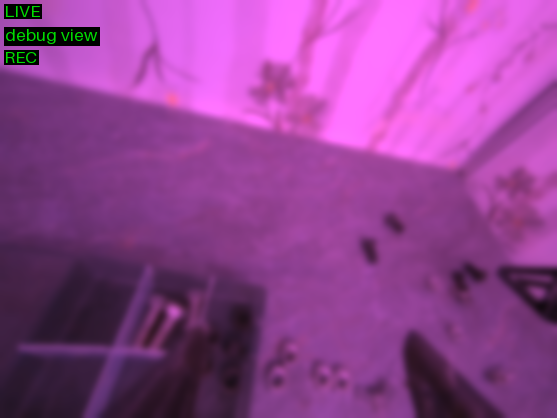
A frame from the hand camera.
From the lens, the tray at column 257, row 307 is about 29.8 cm away.
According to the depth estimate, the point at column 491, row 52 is 46.3 cm from the camera.
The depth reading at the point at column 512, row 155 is 61.4 cm.
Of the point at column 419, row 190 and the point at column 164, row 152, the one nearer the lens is the point at column 164, row 152.
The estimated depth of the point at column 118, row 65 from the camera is 44.7 cm.
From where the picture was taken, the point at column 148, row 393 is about 6.7 cm away.
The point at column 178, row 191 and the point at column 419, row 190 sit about 55.9 cm from each other.
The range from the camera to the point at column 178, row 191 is 38.5 cm.
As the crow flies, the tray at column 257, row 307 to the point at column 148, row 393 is 24.1 cm.
